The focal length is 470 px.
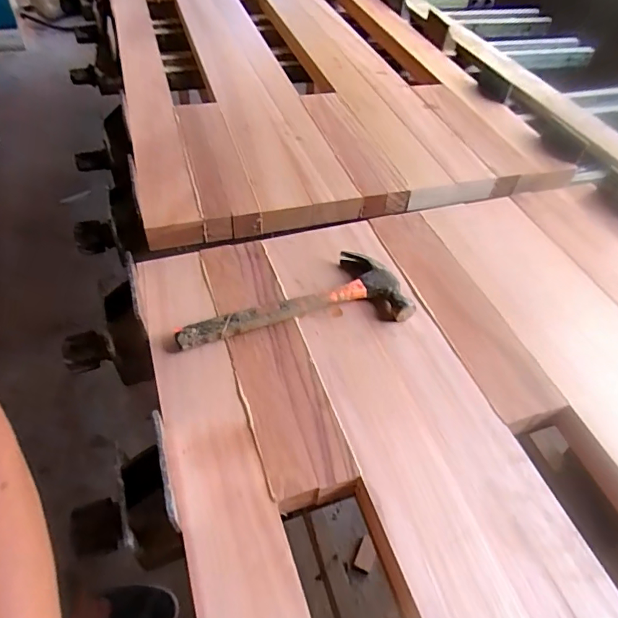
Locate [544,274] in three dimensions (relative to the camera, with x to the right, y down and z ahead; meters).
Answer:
(0.332, -0.048, 0.660)

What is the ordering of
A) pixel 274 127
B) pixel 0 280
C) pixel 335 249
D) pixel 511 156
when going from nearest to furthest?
pixel 335 249 → pixel 511 156 → pixel 274 127 → pixel 0 280

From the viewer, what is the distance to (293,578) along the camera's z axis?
0.412 metres

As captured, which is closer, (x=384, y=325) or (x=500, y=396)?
(x=500, y=396)

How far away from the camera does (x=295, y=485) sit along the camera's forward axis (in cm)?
46.3

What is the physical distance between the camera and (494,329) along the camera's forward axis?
624 mm

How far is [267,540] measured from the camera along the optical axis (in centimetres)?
43.3

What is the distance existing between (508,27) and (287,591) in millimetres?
1723

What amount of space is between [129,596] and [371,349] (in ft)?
3.098

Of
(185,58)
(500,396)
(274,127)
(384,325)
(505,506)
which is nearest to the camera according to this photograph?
(505,506)

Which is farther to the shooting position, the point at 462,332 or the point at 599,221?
the point at 599,221

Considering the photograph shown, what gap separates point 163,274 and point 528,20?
4.894ft

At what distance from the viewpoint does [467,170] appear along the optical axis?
35.22 inches

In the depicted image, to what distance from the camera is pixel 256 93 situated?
1.186m

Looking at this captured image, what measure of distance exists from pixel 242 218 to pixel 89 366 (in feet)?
1.062

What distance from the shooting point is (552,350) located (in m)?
0.592

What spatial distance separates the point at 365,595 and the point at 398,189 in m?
0.968

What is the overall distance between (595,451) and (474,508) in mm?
168

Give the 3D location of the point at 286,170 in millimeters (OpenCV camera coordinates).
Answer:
(-43, -265, 898)

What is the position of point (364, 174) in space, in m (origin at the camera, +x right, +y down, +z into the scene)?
(0.102, -0.248, 0.863)

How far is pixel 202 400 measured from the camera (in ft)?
1.766

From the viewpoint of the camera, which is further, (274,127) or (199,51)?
(199,51)

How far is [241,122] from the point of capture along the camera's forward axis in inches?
41.84
